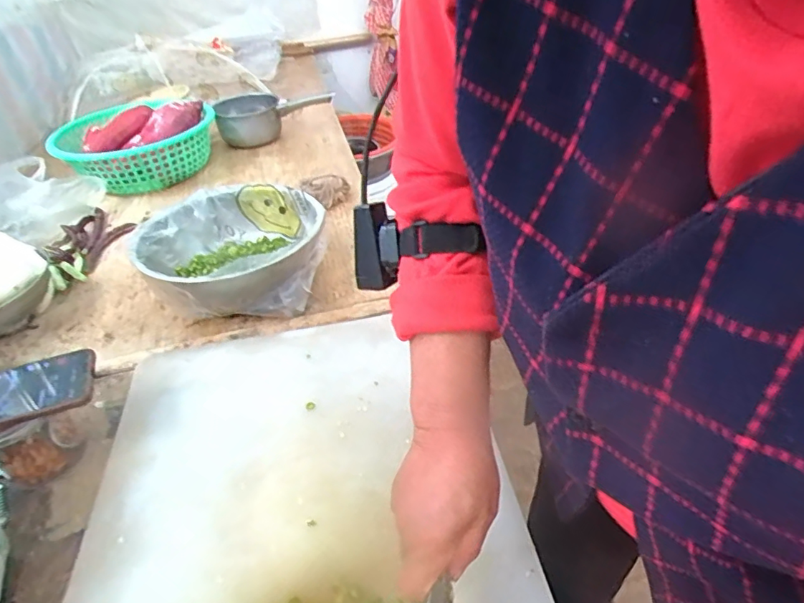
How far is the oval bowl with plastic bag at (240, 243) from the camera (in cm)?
76.7
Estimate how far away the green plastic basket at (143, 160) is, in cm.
110.2
